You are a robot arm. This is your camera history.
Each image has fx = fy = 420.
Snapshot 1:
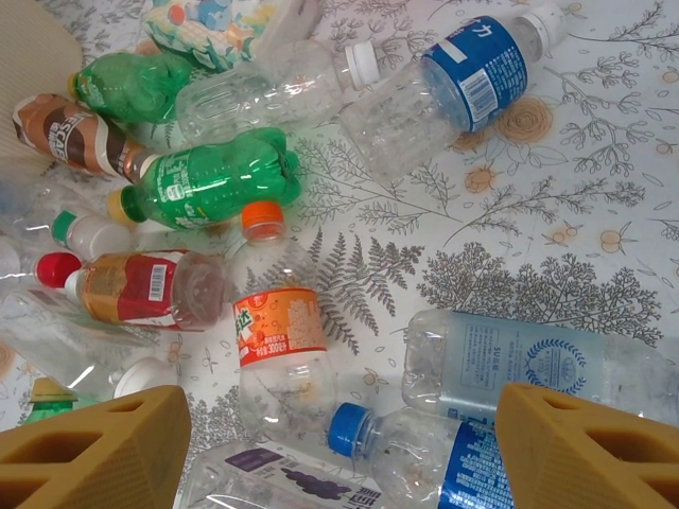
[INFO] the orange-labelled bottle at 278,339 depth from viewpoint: 0.254 meters
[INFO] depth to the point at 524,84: 0.273 meters
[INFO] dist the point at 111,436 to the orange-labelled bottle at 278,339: 0.187 meters
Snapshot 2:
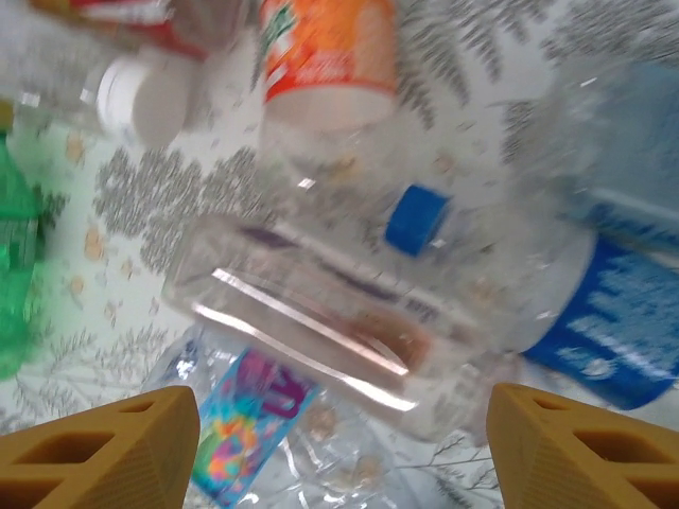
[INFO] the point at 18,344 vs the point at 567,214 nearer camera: The point at 567,214
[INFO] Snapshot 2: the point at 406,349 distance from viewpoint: 0.155 meters
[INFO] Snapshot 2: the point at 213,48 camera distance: 0.207 meters
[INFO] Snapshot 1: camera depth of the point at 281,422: 0.278 meters
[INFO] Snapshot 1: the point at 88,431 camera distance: 0.071 meters
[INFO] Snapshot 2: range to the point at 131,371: 0.242 meters
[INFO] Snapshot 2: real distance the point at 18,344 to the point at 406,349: 0.237 meters
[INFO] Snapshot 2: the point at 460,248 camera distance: 0.162 meters
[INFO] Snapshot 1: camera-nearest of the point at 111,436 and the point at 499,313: The point at 111,436
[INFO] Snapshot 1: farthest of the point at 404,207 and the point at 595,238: The point at 404,207
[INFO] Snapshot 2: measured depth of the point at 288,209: 0.220 meters
